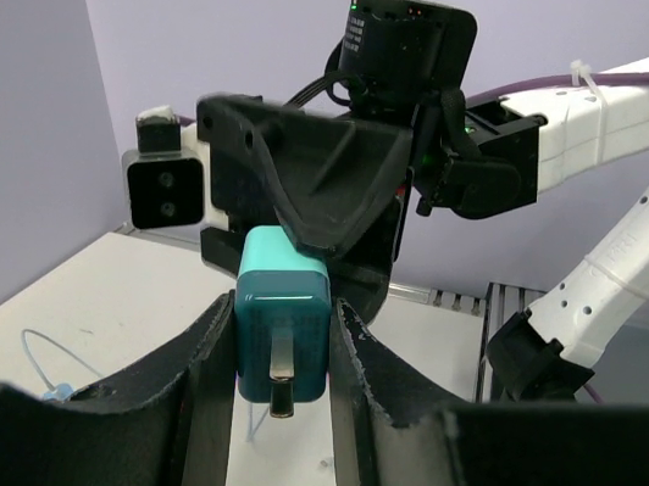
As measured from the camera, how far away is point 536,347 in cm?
45.6

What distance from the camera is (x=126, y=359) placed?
62.4cm

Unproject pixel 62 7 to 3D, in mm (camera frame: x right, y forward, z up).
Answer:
(-406, 723, 365)

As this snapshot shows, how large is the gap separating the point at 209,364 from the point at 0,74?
74.9 cm

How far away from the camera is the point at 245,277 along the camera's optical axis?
0.440 feet

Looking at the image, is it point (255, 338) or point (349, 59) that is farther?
point (349, 59)

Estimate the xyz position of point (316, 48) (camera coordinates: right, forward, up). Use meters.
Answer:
(-0.012, 0.688, 0.280)

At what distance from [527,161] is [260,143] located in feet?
0.62

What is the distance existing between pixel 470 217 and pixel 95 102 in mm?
750

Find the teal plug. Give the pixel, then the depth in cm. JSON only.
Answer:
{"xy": [283, 309], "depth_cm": 12.7}

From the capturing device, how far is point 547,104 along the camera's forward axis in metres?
0.32

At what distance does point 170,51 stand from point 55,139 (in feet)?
0.77

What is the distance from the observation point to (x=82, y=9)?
760mm

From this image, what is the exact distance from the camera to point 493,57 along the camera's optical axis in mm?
617

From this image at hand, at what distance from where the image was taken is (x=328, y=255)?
0.14 m

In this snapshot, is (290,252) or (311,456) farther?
(290,252)

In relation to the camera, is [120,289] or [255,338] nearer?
[255,338]

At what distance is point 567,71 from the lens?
1.960 feet
